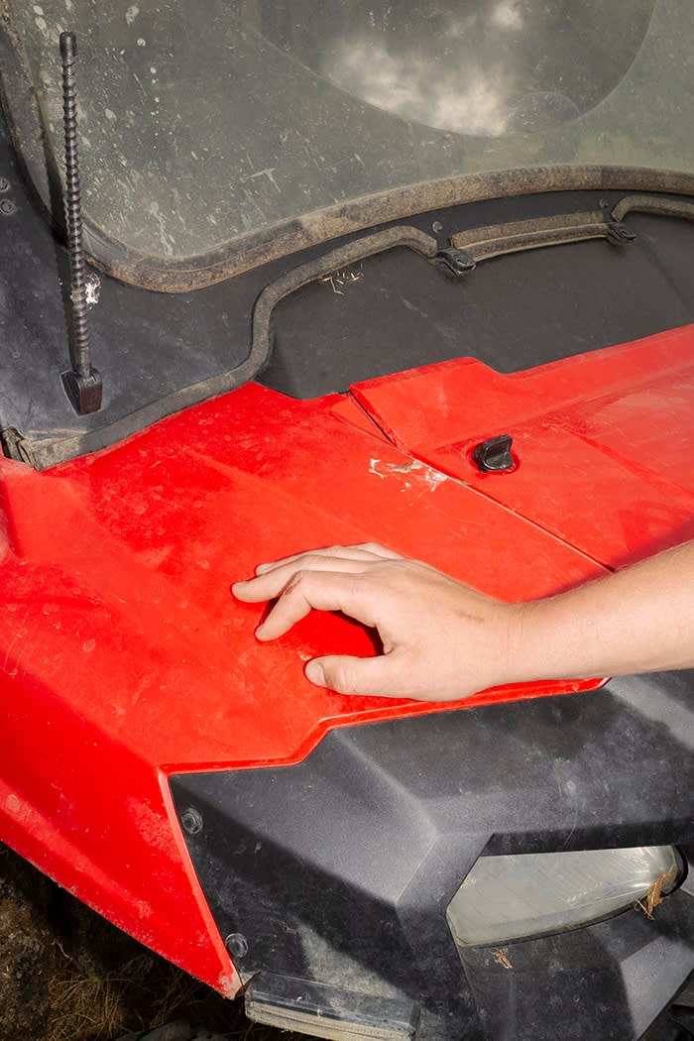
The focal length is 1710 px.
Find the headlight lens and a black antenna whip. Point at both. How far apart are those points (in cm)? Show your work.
Headlight lens: at (555, 890), depth: about 115.1 cm
Black antenna whip: at (79, 323), depth: about 118.8 cm
Offset across the image: about 50.6 cm
Depth offset = 118.8 - 115.1 = 3.7 cm
Straight-line distance = sqrt(offset across the image^2 + depth offset^2) = sqrt(50.6^2 + 3.7^2) = 50.7 cm
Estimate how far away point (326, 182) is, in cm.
136.8
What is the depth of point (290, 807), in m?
1.065
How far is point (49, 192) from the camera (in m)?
1.234
